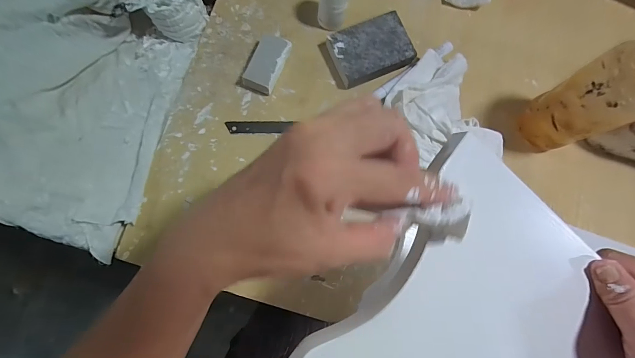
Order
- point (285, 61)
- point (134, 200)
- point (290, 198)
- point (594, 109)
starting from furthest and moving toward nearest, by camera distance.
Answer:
point (285, 61)
point (134, 200)
point (594, 109)
point (290, 198)

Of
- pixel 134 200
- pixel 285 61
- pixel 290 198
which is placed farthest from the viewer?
pixel 285 61

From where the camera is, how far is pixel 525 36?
0.461m

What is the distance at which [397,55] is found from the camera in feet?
1.332

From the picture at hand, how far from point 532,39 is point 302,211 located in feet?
1.638

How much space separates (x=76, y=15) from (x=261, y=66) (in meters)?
0.251

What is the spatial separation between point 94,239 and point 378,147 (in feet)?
1.255

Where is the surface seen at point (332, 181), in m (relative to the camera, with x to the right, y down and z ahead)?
(0.006, 0.001, 0.139)

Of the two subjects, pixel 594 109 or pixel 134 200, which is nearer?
pixel 594 109

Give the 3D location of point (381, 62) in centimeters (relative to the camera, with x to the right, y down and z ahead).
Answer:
(8.1, -14.7, 40.3)

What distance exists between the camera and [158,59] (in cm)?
42.2

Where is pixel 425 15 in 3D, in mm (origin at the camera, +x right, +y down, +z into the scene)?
(151, -227, 446)

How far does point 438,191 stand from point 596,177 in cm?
39.7

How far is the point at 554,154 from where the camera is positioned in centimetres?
41.5

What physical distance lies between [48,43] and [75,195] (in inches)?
8.15

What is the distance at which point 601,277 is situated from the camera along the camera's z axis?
0.211 m

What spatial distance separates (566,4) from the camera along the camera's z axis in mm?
470

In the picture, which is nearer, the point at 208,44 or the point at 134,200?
the point at 134,200

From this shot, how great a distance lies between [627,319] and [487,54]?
35.9cm

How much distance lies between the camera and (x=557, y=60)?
0.459m

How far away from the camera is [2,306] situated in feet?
3.695

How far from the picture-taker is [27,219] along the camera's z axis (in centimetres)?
37.9

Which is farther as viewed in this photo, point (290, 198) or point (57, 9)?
point (57, 9)
